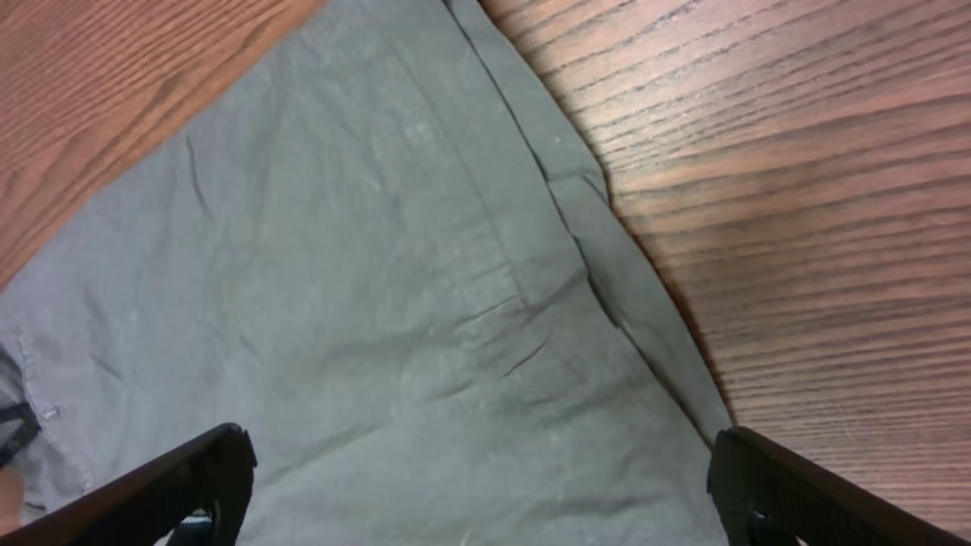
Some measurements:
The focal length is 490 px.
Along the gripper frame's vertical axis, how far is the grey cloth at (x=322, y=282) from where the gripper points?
down: 1.9 in
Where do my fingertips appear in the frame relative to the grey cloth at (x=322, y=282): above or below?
below
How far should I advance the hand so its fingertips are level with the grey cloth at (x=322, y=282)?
6.8 in
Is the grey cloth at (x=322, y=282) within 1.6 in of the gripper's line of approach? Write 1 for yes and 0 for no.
0
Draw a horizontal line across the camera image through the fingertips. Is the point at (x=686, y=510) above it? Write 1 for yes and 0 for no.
0
